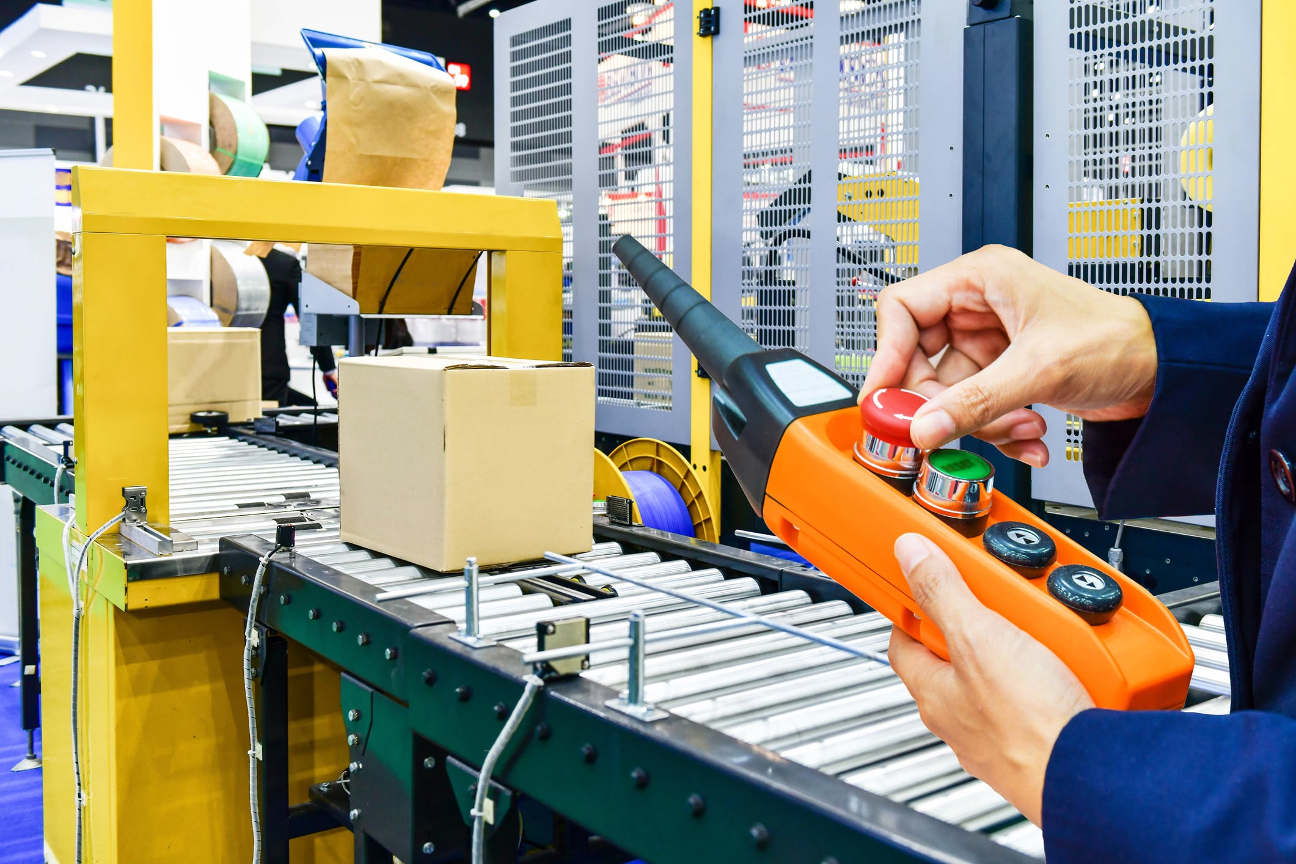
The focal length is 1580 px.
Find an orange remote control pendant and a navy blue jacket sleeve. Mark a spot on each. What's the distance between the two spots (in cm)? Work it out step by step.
Orange remote control pendant: at (901, 492), depth ≈ 86.3 cm
Navy blue jacket sleeve: at (1177, 413), depth ≈ 92.3 cm
Difference across the image ≈ 17.6 cm
Depth difference = 92.3 - 86.3 = 6.0 cm
Total distance = √(difference across the image² + depth difference²) = √(17.6² + 6.0²) = 18.6 cm
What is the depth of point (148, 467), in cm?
137.7
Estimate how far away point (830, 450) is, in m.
0.878
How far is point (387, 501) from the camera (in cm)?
124.8
